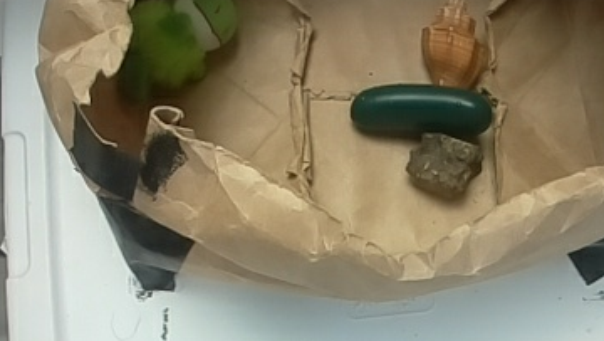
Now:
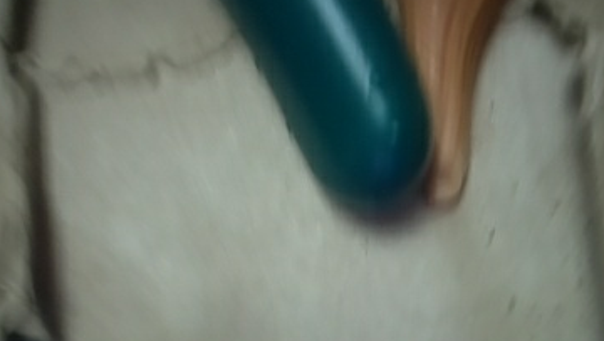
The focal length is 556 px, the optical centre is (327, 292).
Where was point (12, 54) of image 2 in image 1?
[300, 83]
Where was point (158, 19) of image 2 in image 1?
[354, 79]
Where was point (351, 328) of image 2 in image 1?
[410, 189]
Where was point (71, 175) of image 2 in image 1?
[319, 129]
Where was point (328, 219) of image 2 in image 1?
[406, 154]
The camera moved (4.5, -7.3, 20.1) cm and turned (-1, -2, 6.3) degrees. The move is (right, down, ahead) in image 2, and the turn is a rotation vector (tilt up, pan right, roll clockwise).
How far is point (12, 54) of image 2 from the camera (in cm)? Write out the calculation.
In image 1: (300, 83)
Lens distortion: too large to triangulate
Depth by eye: about 10.6 cm
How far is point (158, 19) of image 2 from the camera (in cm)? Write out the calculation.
In image 1: (354, 79)
Lens distortion: too large to triangulate
Depth by eye: about 10.5 cm
